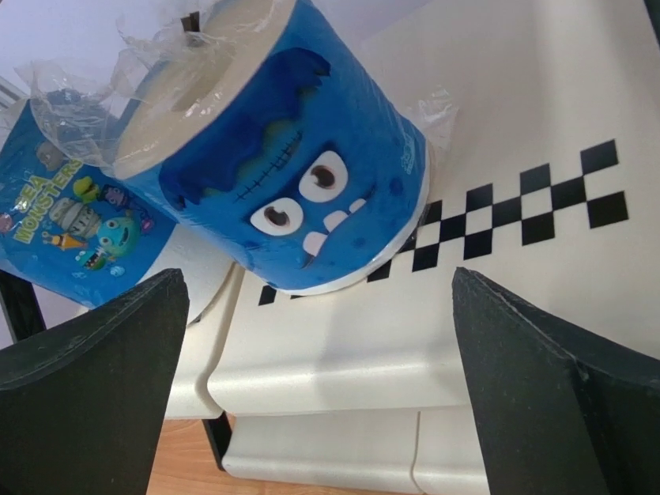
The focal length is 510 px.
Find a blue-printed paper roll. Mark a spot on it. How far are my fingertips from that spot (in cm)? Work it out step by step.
Where the fingertips would meet: at (316, 284), depth ≈ 14.9 cm
Blue-printed paper roll: at (271, 149), depth ≈ 18.5 cm
Forward = object depth − fingertip depth = 18.5 − 14.9 = 3.6 cm
Right of the fingertips ≈ -1.7 cm
Down from the fingertips ≈ -4.5 cm
Total distance = √(forward² + right² + down²) = √(3.6² + (-1.7)² + (-4.5)²) = 6.0 cm
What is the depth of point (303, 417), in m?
0.488
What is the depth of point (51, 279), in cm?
27.8
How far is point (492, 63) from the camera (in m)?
0.258
